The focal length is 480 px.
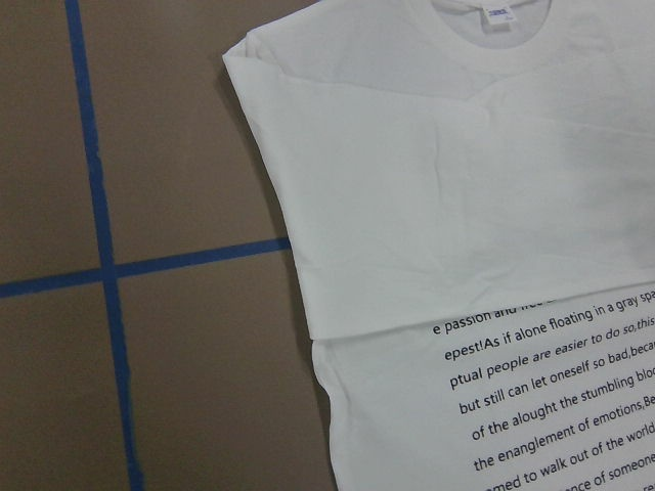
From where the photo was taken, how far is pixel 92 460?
0.32 m

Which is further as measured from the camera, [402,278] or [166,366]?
[402,278]

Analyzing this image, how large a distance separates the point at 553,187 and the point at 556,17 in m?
0.18

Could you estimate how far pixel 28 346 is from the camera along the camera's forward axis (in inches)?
12.82

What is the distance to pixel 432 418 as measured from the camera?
1.210ft

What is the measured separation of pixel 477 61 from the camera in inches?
17.59

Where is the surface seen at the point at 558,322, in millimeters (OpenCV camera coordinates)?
(197, 64, 406)

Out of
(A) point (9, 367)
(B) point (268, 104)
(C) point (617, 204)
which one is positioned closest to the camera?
(A) point (9, 367)

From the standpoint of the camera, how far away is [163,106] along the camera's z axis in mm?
377

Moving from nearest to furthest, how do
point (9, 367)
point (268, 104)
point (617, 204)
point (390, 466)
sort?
point (9, 367)
point (390, 466)
point (268, 104)
point (617, 204)

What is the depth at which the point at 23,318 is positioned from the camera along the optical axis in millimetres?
328

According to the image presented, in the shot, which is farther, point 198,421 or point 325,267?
point 325,267

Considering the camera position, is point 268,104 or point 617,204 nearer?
point 268,104

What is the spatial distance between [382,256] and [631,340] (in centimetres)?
23.9

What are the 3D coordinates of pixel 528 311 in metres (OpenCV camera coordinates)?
(0.170, 0.054, 0.404)

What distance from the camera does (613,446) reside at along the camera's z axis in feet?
1.30

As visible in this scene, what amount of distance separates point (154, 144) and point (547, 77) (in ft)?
1.21

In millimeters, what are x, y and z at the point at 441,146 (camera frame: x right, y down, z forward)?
(100, -89, 418)

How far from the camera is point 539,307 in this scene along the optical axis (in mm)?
407

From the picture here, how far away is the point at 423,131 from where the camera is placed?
0.42 m

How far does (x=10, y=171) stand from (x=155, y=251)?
0.12 metres

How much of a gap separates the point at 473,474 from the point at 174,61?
403mm

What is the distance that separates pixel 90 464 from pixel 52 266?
139 mm
